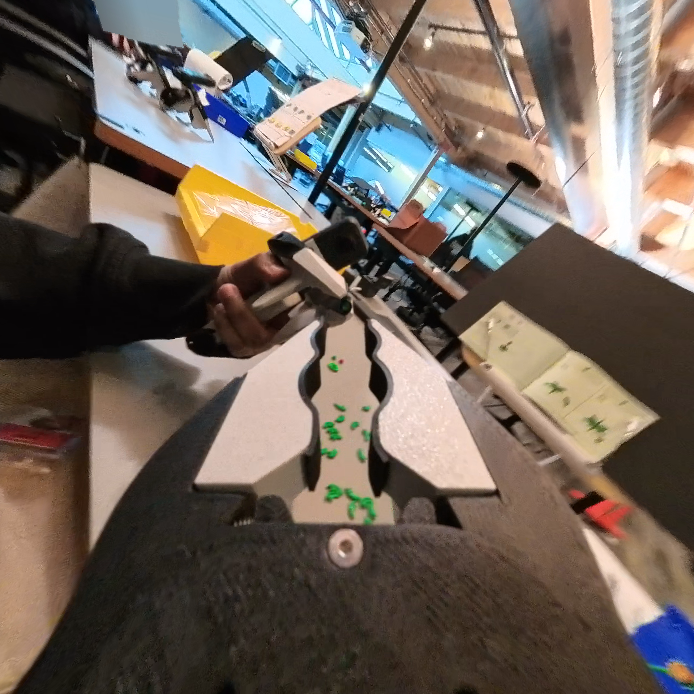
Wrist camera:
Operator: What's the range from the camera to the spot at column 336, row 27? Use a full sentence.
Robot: The camera depth at the spot at column 336, row 27 is 4900 millimeters.
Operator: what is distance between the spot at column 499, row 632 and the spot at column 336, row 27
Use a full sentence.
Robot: The distance of the spot at column 499, row 632 from the spot at column 336, row 27 is about 7282 millimeters.
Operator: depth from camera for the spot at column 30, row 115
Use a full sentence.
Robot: Along the camera's viewing axis, the spot at column 30, row 115 is 782 millimeters out.
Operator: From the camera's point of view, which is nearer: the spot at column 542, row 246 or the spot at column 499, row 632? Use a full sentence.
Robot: Depth-wise, of the spot at column 542, row 246 and the spot at column 499, row 632, the nearer is the spot at column 499, row 632.
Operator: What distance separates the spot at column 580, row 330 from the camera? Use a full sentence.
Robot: The camera is separated from the spot at column 580, row 330 by 481 millimeters.
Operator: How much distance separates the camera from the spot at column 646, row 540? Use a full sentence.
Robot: From the look of it, the spot at column 646, row 540 is 2745 millimeters from the camera.
